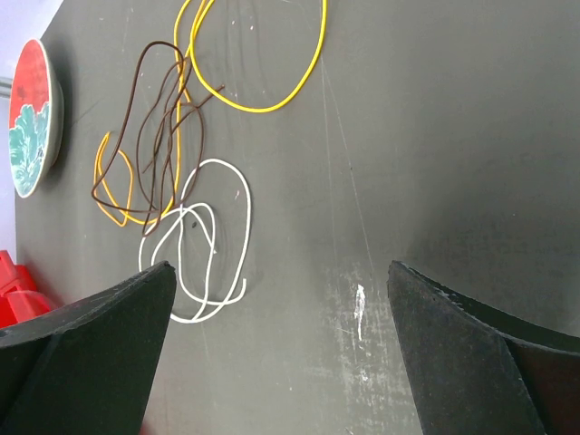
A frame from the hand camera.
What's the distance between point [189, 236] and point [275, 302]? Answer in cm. 9.7 cm
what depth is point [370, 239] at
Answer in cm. 16.8 cm
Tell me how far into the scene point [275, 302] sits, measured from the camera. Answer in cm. 20.8 cm
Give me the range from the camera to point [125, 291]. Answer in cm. 10.7 cm
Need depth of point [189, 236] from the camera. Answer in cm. 26.8 cm
